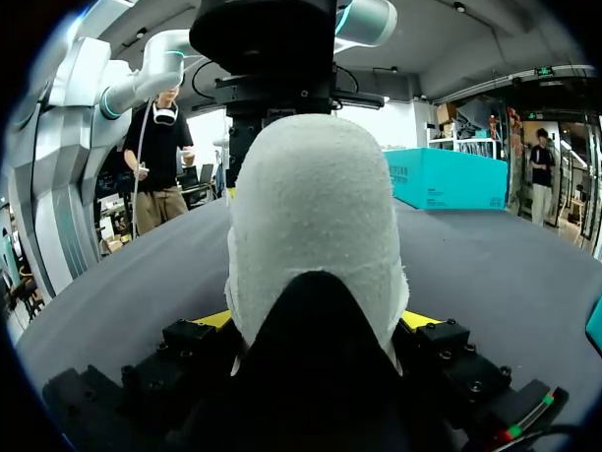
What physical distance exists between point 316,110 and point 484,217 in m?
0.44

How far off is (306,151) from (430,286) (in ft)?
0.53

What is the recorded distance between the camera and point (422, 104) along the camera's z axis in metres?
3.87

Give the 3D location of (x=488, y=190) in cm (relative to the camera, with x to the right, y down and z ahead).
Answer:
(46.6, -9.9, 35.5)

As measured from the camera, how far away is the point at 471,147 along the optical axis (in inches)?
97.60

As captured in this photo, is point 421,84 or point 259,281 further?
point 421,84

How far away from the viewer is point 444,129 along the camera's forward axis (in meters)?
3.56

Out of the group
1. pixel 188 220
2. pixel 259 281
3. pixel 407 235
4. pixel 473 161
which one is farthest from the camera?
pixel 188 220

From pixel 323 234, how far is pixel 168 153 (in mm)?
1448

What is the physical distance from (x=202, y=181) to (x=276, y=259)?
97.78 inches

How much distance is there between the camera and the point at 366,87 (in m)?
3.96

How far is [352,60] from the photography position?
348.4 cm

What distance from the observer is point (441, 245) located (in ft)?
0.73

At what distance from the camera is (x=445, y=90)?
303.9 centimetres

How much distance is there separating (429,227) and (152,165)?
1444 mm

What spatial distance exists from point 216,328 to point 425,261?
207mm

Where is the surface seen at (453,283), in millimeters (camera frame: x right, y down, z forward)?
(139, 51, 146)

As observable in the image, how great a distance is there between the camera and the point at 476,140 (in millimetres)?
2257

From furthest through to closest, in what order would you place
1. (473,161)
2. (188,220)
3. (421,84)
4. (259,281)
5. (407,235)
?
(421,84) → (188,220) → (473,161) → (407,235) → (259,281)

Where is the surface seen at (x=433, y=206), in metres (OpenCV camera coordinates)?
(0.288, -0.047, 0.387)

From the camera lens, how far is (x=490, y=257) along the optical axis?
171 mm

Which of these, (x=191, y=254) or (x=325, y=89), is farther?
(x=191, y=254)

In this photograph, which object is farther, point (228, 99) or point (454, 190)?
point (454, 190)
